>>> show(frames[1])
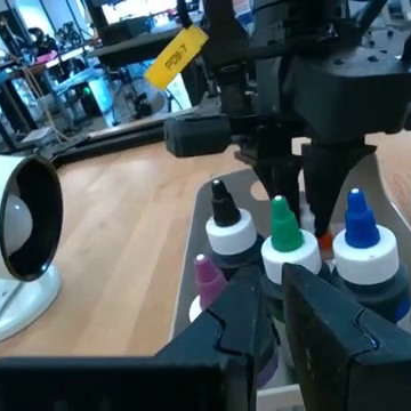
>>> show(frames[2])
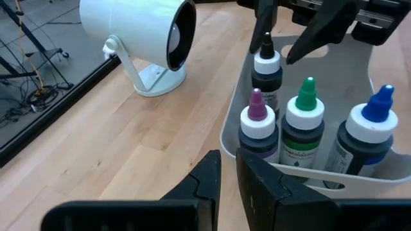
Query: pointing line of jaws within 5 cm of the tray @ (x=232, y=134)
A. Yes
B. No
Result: A
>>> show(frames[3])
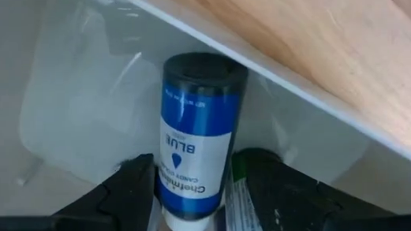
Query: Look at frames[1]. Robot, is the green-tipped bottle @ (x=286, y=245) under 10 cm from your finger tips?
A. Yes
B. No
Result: A
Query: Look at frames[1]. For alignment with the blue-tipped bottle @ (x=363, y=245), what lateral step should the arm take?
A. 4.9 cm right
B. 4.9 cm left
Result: A
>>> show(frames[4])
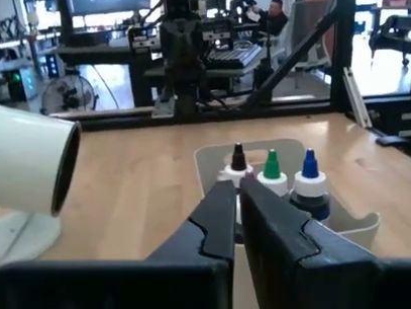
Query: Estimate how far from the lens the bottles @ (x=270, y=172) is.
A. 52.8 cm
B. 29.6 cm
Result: B
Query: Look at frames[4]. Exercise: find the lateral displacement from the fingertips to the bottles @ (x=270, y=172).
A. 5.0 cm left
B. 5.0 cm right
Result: B
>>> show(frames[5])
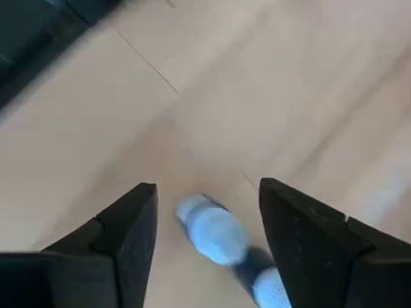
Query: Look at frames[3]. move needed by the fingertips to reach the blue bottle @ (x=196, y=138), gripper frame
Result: 0.2 cm left, 1.7 cm up, 1.6 cm back.
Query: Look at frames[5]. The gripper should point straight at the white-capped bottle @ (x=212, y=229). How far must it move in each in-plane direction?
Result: 0.1 cm right, 1.1 cm down.
